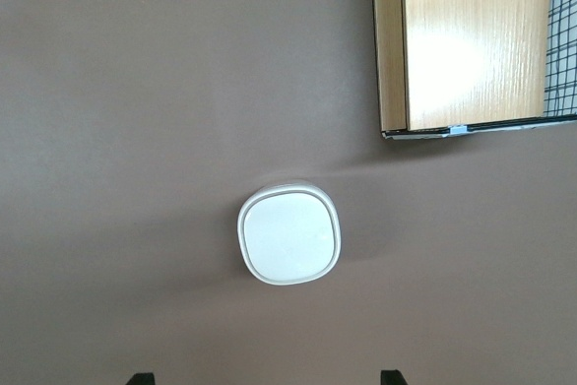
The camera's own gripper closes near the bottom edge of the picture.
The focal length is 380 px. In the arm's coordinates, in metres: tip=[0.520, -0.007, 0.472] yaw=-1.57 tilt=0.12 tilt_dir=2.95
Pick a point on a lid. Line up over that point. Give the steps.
Lid: at (288, 226)
Going straight down, the gripper lands at: (295, 211)
Gap right in the picture ~ -0.010 m
Gap up in the picture ~ -0.020 m
Picture right, in the arm's axes = (cos(yaw), sin(yaw)) = (cos(-1.57), sin(-1.57)) = (0.001, -1.000)
Picture up, in the arm's axes = (-sin(yaw), cos(yaw)) = (1.000, 0.001)
Move = gap right * picture right + gap up * picture up = -0.010 * (0.001, -1.000) + (-0.020) * (1.000, 0.001) = (-0.020, 0.010) m
Goal = tip + move = (0.520, -0.007) + (-0.020, 0.010) = (0.500, 0.003) m
Length of the move = sqrt((-0.020)**2 + 0.010**2) = 0.022 m
Lined up before the move (within 0.02 m)? 0.022 >= 0.02, so no
